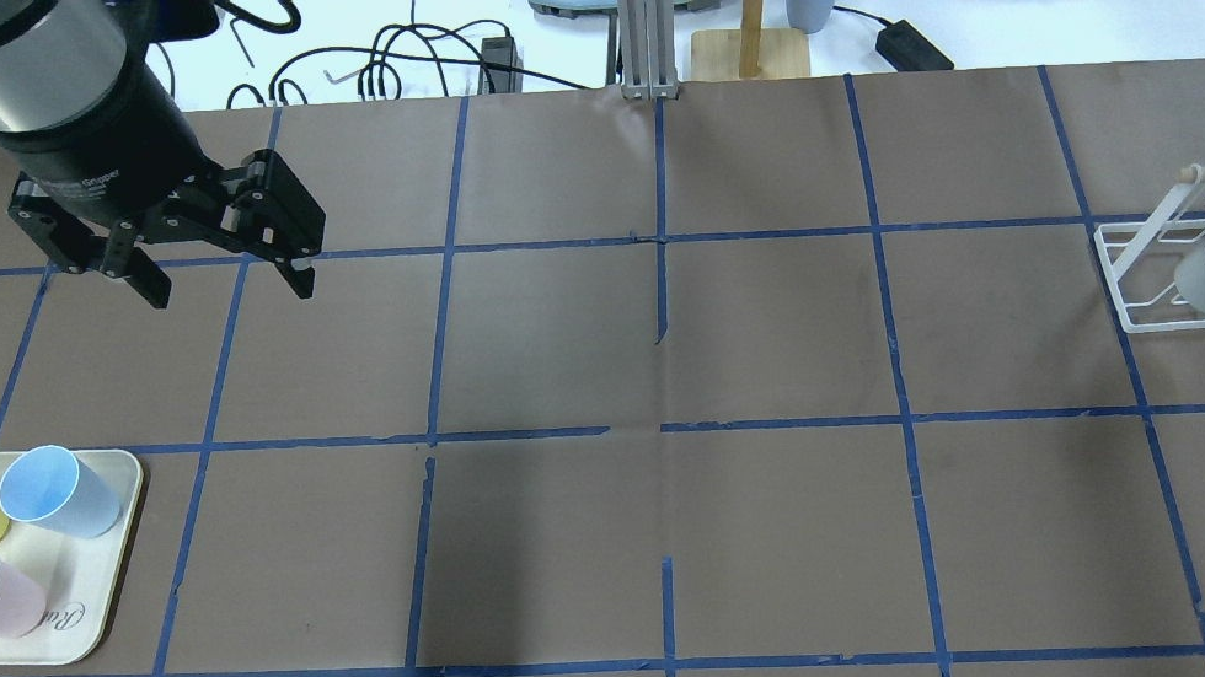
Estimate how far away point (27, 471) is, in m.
0.830
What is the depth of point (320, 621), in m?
0.826
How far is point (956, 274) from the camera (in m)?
0.943
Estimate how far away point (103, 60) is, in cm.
36.5
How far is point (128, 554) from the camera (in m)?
0.859
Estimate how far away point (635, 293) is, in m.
0.951
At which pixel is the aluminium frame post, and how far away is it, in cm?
(647, 27), 97.2 cm
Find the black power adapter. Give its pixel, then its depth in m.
(901, 44), 1.164 m
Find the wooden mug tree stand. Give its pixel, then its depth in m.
(750, 50), 1.141 m
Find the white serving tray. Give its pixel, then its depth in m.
(79, 580), 0.847 m
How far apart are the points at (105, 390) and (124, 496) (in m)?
0.148
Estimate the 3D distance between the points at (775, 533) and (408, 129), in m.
0.685
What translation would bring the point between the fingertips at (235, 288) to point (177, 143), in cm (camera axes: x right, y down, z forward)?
3.1, -4.8, -12.2
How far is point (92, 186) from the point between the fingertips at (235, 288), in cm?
14.3
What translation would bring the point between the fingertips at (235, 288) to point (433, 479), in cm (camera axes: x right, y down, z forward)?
4.1, 13.5, 33.4
